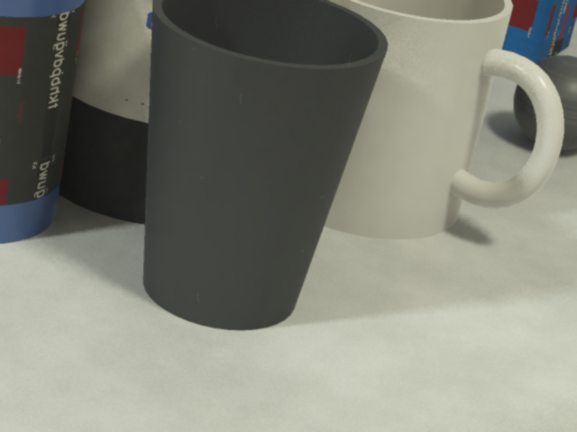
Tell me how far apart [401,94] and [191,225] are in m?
0.11

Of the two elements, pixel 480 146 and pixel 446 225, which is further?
pixel 480 146

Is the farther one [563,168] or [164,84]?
[563,168]

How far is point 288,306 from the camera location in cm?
53.1

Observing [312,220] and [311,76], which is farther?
[312,220]

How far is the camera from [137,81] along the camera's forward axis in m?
0.56

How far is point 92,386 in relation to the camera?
477mm

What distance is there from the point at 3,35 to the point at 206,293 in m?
0.11

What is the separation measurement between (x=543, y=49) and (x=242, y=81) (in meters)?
0.38

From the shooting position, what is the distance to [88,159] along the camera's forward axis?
574 millimetres

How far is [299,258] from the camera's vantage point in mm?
519

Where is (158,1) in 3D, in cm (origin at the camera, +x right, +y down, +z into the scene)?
(-4.1, -6.8, 50.1)

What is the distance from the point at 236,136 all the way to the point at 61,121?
0.09m

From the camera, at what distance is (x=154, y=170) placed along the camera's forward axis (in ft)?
1.67

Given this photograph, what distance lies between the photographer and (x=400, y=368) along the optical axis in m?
0.52

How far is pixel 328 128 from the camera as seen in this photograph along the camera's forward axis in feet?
1.60

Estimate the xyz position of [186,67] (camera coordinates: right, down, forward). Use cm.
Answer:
(-3.1, -4.5, 48.0)

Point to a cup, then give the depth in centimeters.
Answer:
(248,149), 48.5 centimeters
